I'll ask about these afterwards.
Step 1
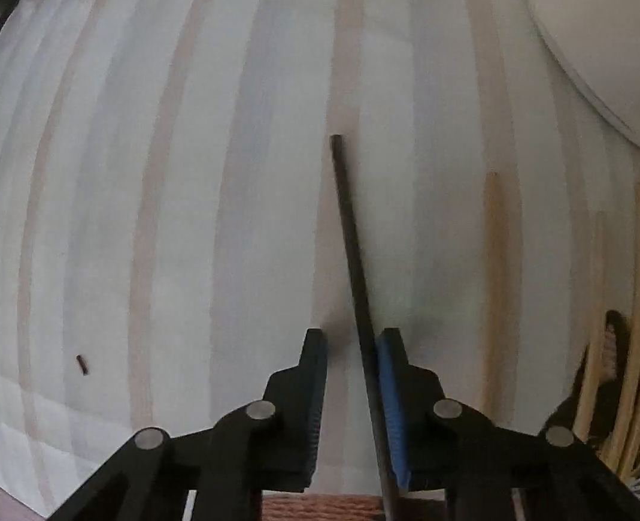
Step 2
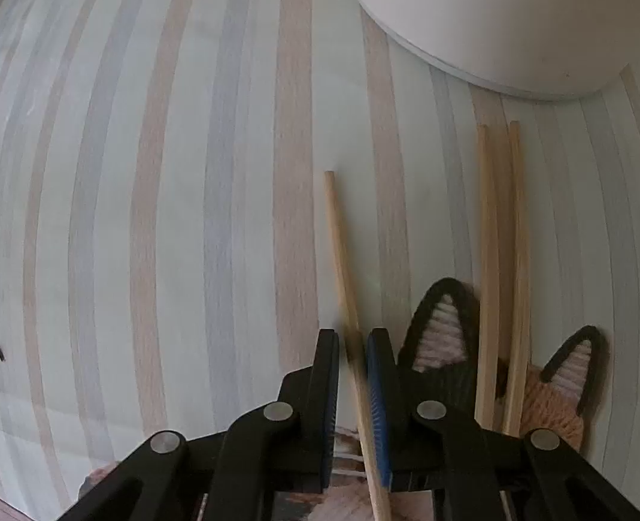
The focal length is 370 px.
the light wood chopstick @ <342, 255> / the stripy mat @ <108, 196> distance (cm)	10.5
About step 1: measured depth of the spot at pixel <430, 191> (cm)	12.8
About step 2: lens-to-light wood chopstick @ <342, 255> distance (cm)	12.8
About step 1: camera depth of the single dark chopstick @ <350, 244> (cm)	12.9
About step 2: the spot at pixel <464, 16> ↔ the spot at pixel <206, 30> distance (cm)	11.7
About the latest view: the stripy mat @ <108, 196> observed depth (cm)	14.1
